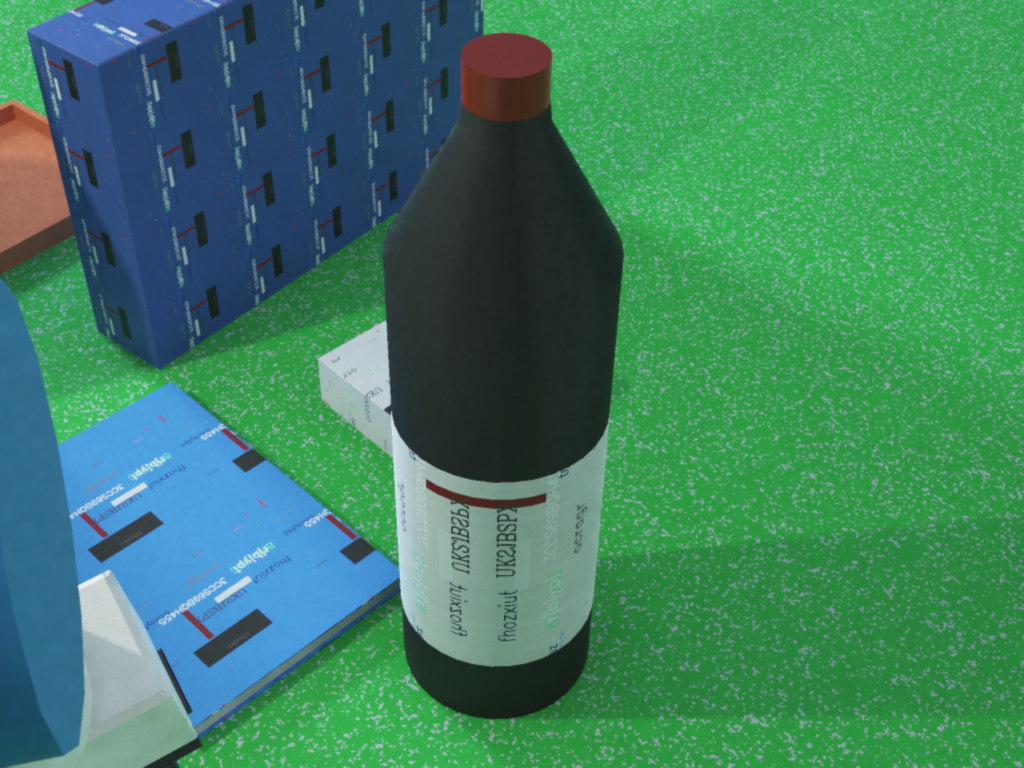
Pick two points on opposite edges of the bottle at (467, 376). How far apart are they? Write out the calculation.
Physical size ≈ 8.4 cm
Edge pixels: (389, 376), (612, 376)
Apparent size = 612 - 389 = 223 px
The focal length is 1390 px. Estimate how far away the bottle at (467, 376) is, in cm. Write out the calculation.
Depth = focal length · physical size / apparent size = 1390 · 8.4 / 223 = 52.4 cm
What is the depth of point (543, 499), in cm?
53.7
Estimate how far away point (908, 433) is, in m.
0.773
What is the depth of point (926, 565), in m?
0.702
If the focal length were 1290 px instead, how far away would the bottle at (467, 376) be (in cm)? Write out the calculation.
Depth = focal length · physical size / apparent size = 1290 · 8.4 / 223 = 48.6 cm
